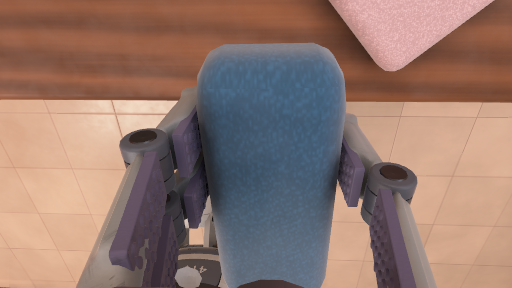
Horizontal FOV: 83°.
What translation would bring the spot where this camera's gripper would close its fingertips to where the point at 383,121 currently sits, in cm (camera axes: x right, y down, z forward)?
(52.2, -9.4, 107.8)

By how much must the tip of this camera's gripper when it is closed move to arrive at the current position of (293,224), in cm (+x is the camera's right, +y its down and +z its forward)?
(0.9, 3.2, -1.3)

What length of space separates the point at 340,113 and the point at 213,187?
0.06m

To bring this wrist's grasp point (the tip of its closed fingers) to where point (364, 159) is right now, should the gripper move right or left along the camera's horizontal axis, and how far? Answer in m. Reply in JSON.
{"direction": "right", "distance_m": 0.033}

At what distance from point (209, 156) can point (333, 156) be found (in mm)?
45

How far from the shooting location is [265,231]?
0.12 m

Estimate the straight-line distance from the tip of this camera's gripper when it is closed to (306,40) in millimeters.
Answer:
287

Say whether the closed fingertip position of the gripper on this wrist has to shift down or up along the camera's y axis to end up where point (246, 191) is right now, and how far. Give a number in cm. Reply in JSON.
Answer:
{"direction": "down", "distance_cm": 1.7}

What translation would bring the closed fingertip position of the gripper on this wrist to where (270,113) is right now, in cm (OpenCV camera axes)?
(-0.2, -1.1, -3.7)

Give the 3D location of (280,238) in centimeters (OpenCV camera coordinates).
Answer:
(1.0, 4.0, 12.4)

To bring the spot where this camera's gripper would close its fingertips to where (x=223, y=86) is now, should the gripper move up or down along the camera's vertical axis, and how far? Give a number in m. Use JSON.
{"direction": "up", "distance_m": 0.019}

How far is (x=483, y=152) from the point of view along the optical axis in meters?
1.26

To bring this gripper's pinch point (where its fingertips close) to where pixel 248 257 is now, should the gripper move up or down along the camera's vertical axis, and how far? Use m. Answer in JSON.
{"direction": "down", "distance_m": 0.050}

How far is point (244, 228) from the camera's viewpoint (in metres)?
0.12

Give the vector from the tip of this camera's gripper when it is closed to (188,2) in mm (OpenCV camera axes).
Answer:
(-91, -177, 231)

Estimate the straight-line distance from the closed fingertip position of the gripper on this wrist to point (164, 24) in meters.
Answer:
0.32

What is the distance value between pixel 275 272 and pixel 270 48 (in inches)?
3.88

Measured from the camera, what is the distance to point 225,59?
3.85 inches

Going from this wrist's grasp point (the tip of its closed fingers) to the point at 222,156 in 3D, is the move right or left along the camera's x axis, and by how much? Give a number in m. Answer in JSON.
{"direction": "left", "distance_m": 0.018}

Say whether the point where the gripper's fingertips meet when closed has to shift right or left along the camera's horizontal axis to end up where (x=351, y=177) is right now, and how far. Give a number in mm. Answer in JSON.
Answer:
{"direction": "right", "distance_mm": 28}
